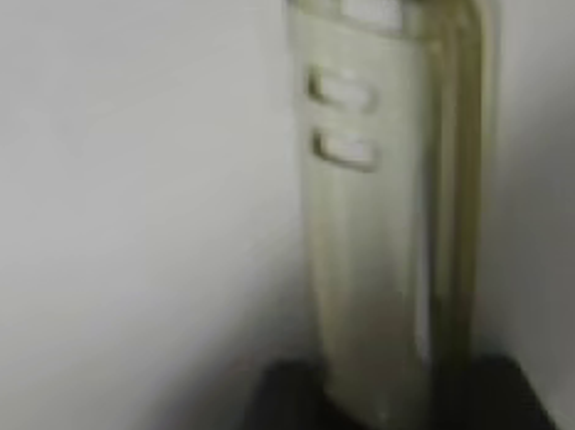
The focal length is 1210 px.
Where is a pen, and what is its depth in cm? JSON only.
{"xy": [383, 23], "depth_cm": 9.6}
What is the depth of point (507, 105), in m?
0.103
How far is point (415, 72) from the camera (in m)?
0.098
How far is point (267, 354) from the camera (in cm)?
11.4
